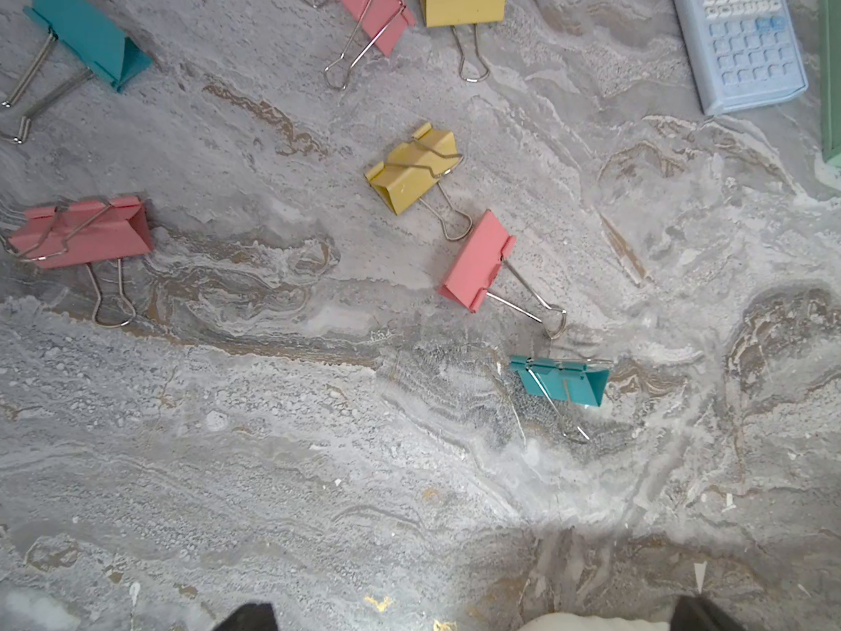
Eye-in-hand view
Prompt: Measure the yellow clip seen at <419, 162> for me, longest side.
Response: Roughly 5.2 centimeters

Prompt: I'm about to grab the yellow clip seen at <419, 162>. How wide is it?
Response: Roughly 3.0 centimeters

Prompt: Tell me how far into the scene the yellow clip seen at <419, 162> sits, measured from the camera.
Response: Roughly 23.0 centimeters

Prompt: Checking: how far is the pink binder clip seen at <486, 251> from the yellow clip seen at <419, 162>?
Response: Roughly 5.7 centimeters

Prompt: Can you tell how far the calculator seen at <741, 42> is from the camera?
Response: Roughly 28.2 centimeters

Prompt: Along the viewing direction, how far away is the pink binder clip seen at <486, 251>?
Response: Roughly 24.3 centimeters

